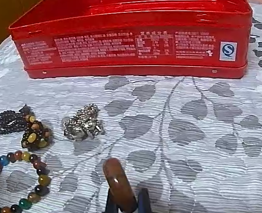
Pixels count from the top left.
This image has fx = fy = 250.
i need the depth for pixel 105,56 roughly 9.2 inches
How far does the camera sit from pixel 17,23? roughly 9.8 inches
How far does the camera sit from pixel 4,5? roughly 53.7 inches
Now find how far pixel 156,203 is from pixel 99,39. roughly 6.0 inches
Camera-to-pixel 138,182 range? roughly 6.2 inches
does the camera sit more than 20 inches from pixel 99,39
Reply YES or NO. NO
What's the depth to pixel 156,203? roughly 5.7 inches
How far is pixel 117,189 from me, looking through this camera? roughly 4.0 inches
